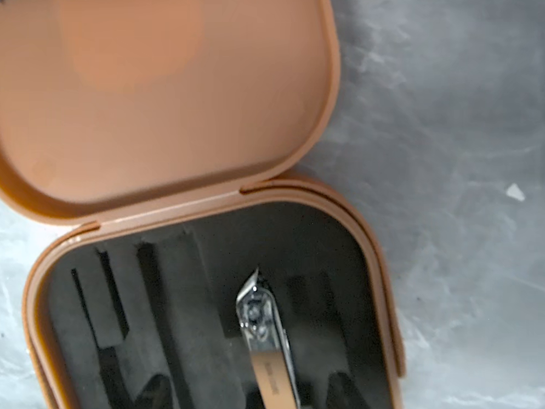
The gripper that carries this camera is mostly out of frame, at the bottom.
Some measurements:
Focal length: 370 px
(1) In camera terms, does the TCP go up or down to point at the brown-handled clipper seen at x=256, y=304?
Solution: up
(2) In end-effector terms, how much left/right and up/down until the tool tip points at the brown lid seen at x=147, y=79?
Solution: left by 1.0 inches and up by 2.6 inches
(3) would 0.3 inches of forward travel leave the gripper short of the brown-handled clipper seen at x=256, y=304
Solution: yes
